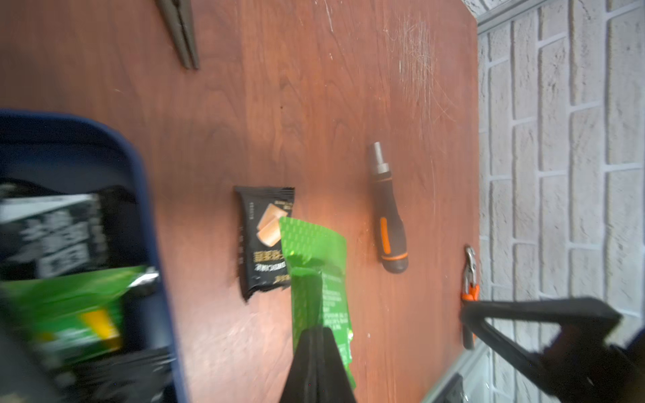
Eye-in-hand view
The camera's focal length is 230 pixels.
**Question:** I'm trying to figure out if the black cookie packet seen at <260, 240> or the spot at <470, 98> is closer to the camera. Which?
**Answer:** the black cookie packet seen at <260, 240>

